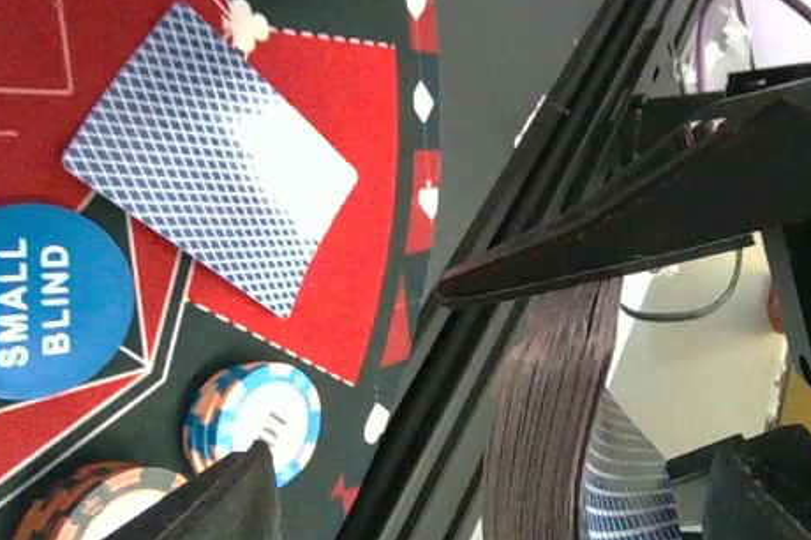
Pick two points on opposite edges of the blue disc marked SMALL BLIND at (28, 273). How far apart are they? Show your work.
True size ≈ 4.8 cm
Edges: (28, 203), (28, 399)
Size in pixels = 399 − 203 = 196 px
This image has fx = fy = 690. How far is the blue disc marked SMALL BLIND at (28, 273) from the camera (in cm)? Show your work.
Distance = focal length × true size ÷ size in pixels = 690 × 4.8 ÷ 196 = 16.9 cm
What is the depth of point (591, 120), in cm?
41.6
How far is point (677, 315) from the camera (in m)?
0.537
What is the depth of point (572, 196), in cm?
39.4
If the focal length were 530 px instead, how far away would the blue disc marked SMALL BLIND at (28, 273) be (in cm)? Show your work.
Distance = focal length × true size ÷ size in pixels = 530 × 4.8 ÷ 196 = 13.0 cm
